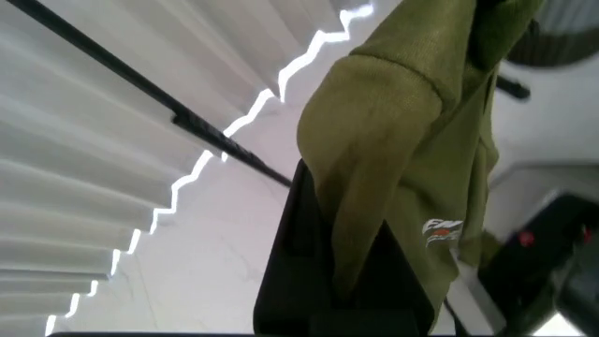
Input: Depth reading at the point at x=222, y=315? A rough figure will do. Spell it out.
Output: one hundred twenty-two centimetres
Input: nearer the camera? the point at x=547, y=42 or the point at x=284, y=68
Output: the point at x=547, y=42
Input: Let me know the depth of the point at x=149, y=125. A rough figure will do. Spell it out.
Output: one hundred twenty-three centimetres
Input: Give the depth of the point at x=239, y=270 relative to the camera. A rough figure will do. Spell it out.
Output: one hundred twenty-five centimetres
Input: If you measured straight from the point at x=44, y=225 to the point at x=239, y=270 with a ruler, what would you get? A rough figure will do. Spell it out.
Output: eighty-two centimetres
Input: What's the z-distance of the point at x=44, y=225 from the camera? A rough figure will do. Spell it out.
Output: one hundred twenty-three centimetres
